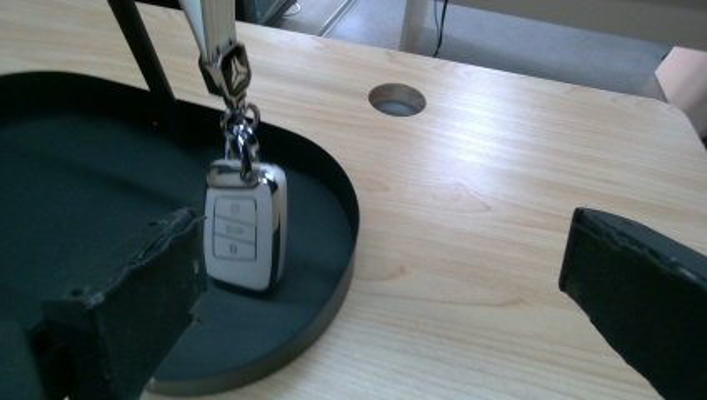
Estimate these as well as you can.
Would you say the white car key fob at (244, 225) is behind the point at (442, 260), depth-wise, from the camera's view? No
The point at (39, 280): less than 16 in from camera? Yes
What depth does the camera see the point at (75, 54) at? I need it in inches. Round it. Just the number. 13
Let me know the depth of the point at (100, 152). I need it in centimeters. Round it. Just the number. 25
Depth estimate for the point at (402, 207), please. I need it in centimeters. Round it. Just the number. 23
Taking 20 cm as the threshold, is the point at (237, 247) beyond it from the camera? No
